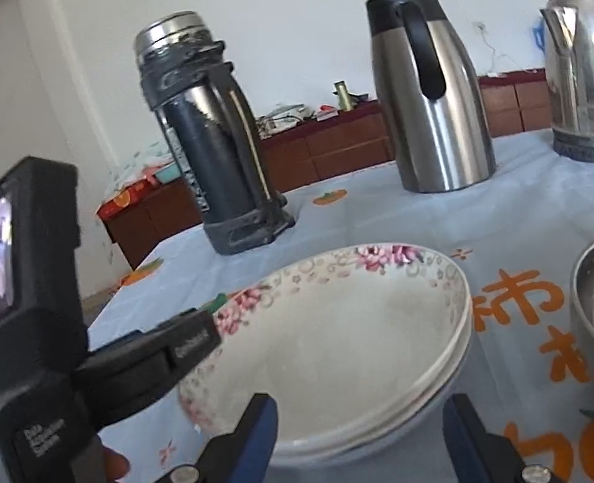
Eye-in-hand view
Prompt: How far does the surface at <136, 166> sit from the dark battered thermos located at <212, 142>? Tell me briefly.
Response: About 235.7 cm apart.

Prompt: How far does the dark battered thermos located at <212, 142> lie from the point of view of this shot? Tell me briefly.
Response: I'd estimate 45.1 cm.

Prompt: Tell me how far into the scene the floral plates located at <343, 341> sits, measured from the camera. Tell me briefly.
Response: Roughly 24.2 cm from the viewpoint.

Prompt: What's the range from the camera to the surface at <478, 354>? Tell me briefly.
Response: I'd estimate 19.4 cm.

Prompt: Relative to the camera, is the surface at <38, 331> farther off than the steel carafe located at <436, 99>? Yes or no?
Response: no

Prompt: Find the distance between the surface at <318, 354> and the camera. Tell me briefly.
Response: The surface at <318, 354> sits about 24.1 cm away.

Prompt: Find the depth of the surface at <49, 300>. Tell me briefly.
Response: 10.1 cm, roughly.

